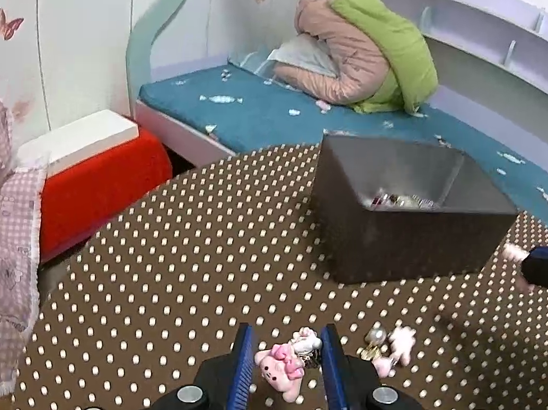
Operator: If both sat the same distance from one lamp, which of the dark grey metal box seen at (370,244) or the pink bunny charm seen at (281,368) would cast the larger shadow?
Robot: the dark grey metal box
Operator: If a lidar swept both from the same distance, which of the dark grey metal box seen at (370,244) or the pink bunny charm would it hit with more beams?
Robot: the dark grey metal box
